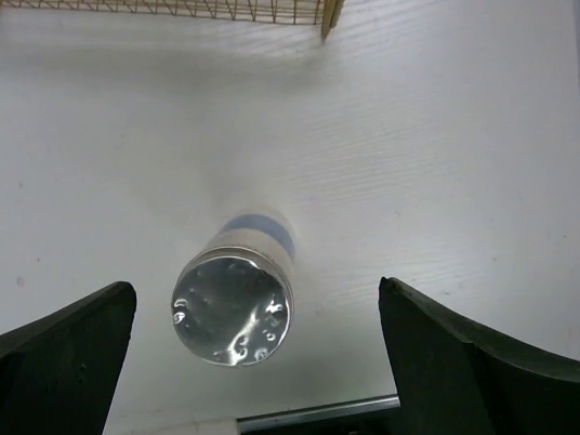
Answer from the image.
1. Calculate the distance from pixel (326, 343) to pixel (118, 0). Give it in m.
0.313 metres.
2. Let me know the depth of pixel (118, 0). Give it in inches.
12.4 inches.
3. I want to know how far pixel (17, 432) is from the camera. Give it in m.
0.078 metres.
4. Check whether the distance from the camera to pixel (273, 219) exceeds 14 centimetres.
Yes.
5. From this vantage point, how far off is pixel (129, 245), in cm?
34.6 centimetres.
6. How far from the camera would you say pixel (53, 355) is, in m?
0.091 metres.
